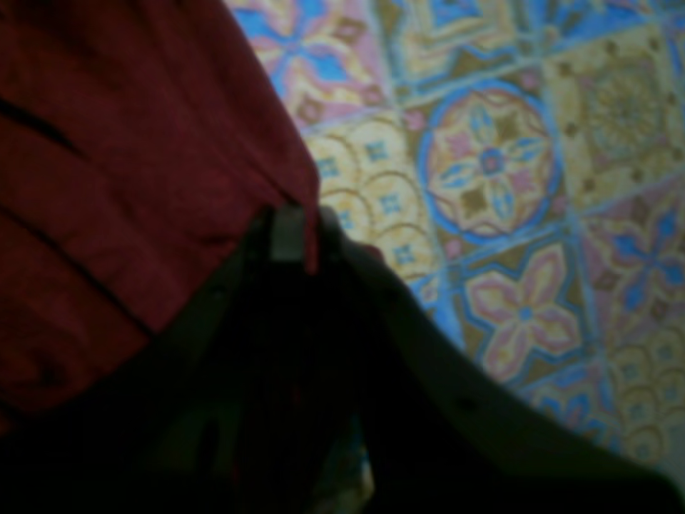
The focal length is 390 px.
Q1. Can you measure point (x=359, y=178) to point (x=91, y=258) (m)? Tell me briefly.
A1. A straight line from point (x=359, y=178) to point (x=91, y=258) would be 0.131 meters long.

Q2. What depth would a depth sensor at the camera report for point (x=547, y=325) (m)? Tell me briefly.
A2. Point (x=547, y=325) is at a depth of 0.242 meters.

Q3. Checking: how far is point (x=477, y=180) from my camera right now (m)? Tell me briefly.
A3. The distance between the lens and point (x=477, y=180) is 0.222 meters.

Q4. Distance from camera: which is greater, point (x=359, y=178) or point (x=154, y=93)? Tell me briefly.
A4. In this photo, of point (x=359, y=178) and point (x=154, y=93), the more distant one is point (x=359, y=178).

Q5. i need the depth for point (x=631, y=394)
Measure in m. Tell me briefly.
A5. Along the camera's viewing axis, point (x=631, y=394) is 0.263 meters out.

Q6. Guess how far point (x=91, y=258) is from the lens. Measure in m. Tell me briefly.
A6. In this image, the depth of point (x=91, y=258) is roughly 0.155 meters.

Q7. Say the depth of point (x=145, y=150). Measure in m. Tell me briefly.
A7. The range from the camera to point (x=145, y=150) is 0.156 meters.

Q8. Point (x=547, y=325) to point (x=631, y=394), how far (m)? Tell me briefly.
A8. Point (x=547, y=325) and point (x=631, y=394) sit about 0.079 meters from each other.

